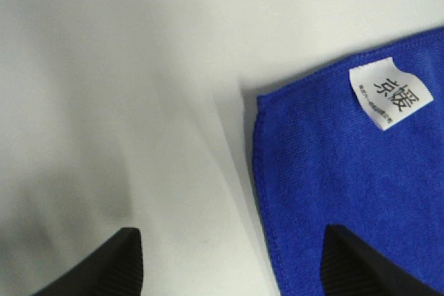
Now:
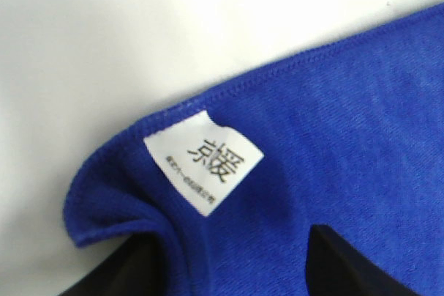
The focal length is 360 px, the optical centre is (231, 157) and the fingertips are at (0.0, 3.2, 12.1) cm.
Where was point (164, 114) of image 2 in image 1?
[366, 55]
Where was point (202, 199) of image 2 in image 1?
[383, 119]
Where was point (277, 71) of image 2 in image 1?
out of view
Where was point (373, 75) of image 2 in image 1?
out of view
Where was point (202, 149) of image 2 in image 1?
[385, 85]
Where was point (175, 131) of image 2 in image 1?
[368, 68]
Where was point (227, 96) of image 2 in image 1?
[408, 48]
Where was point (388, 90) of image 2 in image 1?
out of view
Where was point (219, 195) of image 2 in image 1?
[396, 119]
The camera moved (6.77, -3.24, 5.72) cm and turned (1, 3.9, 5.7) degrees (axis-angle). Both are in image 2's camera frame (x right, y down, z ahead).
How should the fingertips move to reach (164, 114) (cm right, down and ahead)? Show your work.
In image 1: (366, 55)
Lens distortion: small
Corrected for the turn = (366, 55) rotated by (-1, -3.9, -5.7) degrees = (328, 53)
Shift in x = 328 - 164 = 164 px
Pixels from centre = 328 - 231 = 97 px
Depth = (focal length * move right - pixels from centre * move ahead) / shift = (360 * 6.77 - 97 * 5.72) / 164 = (2437.2 - 554.84) / 164 = 1882.36 / 164 = 11.5 cm
Right of the camera = (x - centre x) * depth / focal length = (164 - 231) * 11.5 / 360 = -2.1 cm
Down from the camera = (y - centre y) * depth / focal length = (114 - 157) * 11.5 / 360 = -1.4 cm
Offset = (right, down, depth) - fingertips = (-2.1, -1.4, 11.5) - (0.0, 3.2, 12.1) = (-2.1, -4.6, -0.6) cm
Would closing now pinch that exact spot? no
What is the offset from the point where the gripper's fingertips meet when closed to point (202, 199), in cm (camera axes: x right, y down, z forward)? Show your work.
In image 1: (383, 119)
Lens distortion: small
Corrected for the turn = (383, 119) rotated by (-1, -3.9, -5.7) degrees = (351, 113)
Shift in x = 351 - 202 = 149 px
Pixels from centre = 351 - 231 = 120 px
Depth = (focal length * move right - pixels from centre * move ahead) / shift = (360 * 6.77 - 120 * 5.72) / 149 = (2437.2 - 686.4) / 149 = 1750.8 / 149 = 11.8 cm
Right of the camera = (x - centre x) * depth / focal length = (202 - 231) * 11.8 / 360 = -1.0 cm
Down from the camera = (y - centre y) * depth / focal length = (199 - 157) * 11.8 / 360 = 1.4 cm
Offset = (right, down, depth) - fingertips = (-1.0, 1.4, 11.8) - (0.0, 3.2, 12.1) = (-1.0, -1.8, -0.3) cm
Would closing now pinch that exact spot? no
